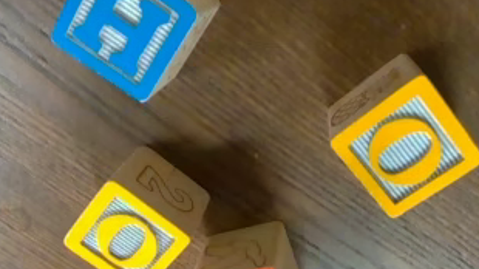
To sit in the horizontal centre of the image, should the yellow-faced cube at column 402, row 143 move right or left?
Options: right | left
left

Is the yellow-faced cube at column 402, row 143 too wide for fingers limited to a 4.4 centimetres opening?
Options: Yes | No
No

